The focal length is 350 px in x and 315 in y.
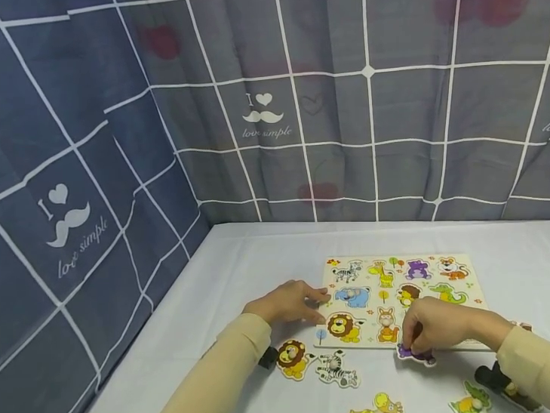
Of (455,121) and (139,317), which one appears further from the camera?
(139,317)

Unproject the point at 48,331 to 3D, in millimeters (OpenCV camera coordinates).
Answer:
(-264, 163, 473)

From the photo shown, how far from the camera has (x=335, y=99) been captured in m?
0.67

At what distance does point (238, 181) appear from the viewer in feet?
2.85

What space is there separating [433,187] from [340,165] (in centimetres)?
21.8

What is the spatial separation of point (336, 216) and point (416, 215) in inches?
7.83

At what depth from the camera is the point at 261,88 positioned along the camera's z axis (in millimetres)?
696

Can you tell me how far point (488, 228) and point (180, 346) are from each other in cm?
68.9

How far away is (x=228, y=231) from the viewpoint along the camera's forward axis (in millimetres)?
931

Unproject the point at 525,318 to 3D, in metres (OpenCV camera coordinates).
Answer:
(0.418, 0.210, 0.539)

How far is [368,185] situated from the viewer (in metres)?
0.79

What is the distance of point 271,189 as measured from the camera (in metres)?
0.86

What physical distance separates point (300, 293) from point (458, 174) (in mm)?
434

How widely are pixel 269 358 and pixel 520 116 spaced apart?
2.116ft

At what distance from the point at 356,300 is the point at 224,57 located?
0.57 m

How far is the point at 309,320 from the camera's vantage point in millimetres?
623

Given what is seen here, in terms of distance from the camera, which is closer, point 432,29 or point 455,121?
point 432,29

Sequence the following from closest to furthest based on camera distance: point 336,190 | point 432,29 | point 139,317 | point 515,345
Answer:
point 515,345, point 432,29, point 139,317, point 336,190

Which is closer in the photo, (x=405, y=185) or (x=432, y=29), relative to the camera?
(x=432, y=29)

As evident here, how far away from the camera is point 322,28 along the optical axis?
22.92 inches

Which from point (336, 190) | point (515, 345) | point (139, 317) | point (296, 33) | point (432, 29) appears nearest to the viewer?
point (515, 345)

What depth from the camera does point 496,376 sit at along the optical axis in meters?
0.43

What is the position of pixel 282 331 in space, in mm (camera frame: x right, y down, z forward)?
(16, 247, 645)
